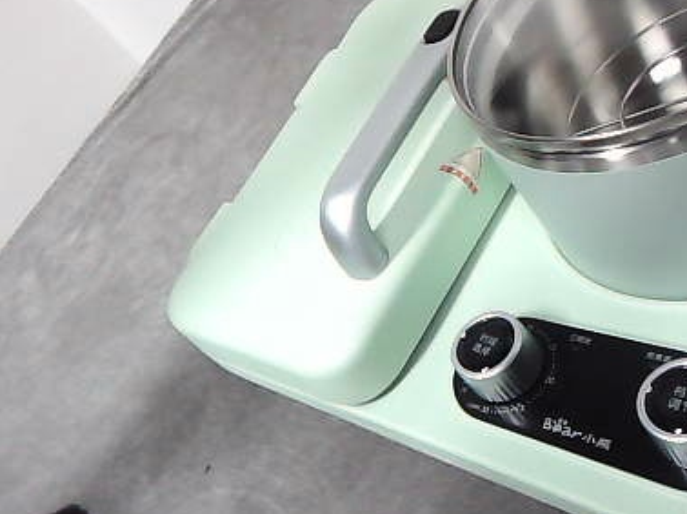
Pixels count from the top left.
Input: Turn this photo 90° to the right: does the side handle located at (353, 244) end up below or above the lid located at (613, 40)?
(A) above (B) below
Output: (A) above
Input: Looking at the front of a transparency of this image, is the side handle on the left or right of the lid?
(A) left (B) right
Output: (A) left
